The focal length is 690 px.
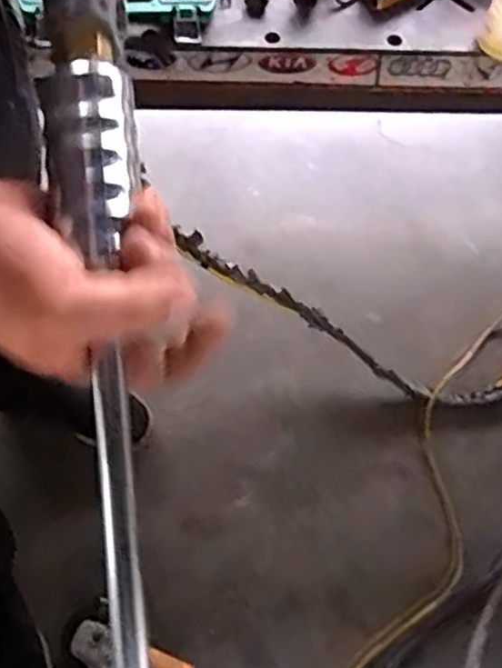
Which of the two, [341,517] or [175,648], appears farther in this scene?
[341,517]

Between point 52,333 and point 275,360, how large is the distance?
39.23 inches

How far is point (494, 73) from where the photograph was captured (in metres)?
0.972

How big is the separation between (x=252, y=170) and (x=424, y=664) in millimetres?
959

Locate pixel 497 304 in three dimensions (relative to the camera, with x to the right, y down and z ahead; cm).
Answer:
(48.7, -6.3, 139.0)

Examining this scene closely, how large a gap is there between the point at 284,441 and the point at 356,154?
66.9 centimetres

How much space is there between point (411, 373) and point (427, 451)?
0.141m

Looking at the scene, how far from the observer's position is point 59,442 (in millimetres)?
1154

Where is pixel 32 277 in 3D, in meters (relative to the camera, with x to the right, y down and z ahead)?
(-0.091, -0.024, 0.282)

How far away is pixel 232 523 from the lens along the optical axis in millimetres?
1181

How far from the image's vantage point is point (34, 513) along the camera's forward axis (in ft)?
3.634

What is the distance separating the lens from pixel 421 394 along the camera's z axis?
4.241ft

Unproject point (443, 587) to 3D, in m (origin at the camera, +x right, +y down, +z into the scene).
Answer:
(0.317, 0.418, 1.192)

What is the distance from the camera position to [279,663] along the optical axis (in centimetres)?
110.5

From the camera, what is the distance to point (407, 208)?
148.8 cm

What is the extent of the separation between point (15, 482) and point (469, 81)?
0.930 meters

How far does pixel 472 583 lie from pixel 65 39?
3.689ft

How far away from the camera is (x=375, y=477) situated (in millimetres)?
1252

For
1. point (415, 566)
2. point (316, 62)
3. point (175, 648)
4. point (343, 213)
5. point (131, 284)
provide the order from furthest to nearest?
point (343, 213) > point (415, 566) > point (175, 648) > point (316, 62) > point (131, 284)

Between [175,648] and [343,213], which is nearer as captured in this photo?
[175,648]

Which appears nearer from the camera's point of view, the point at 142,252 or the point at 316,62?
the point at 142,252

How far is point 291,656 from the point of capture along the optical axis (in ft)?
3.656

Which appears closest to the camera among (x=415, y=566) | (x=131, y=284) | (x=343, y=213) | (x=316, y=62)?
(x=131, y=284)
